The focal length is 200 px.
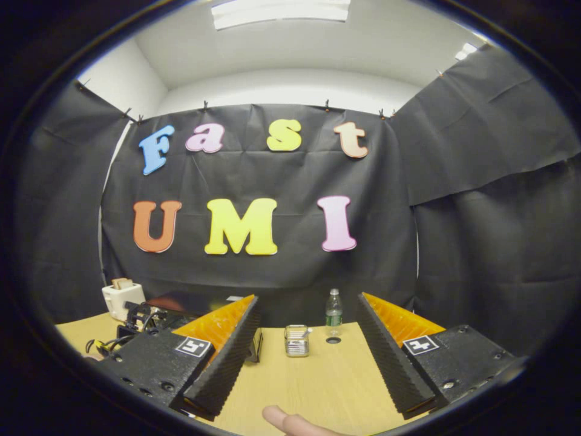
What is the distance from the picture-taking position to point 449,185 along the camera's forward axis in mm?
670

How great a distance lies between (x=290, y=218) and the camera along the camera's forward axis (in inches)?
38.25

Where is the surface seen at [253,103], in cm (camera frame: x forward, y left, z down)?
(108.7, 26.6, -87.7)

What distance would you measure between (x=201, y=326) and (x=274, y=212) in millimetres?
893

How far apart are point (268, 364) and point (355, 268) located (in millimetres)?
676

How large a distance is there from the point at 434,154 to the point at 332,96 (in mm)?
899

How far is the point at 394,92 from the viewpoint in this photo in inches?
48.30

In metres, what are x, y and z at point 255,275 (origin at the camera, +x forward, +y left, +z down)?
(0.874, 0.167, 0.308)

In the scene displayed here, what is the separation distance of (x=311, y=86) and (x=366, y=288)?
1624mm

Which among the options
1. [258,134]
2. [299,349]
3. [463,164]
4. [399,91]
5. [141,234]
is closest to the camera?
[299,349]

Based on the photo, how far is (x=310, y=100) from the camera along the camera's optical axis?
1.15 m

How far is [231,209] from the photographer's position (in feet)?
3.13

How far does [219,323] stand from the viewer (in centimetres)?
10.0

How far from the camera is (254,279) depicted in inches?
34.15

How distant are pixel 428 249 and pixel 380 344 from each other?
1.00m

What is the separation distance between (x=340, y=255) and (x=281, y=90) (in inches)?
52.46

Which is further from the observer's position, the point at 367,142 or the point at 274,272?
the point at 367,142

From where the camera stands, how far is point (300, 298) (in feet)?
2.83

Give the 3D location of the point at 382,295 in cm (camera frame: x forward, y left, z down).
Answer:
(88.5, -49.0, 47.5)

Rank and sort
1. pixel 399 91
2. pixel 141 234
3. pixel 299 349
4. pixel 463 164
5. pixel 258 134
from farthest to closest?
pixel 399 91, pixel 258 134, pixel 141 234, pixel 463 164, pixel 299 349

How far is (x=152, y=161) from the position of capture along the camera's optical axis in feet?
3.02

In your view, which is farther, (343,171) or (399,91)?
(399,91)

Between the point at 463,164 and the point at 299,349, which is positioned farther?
the point at 463,164
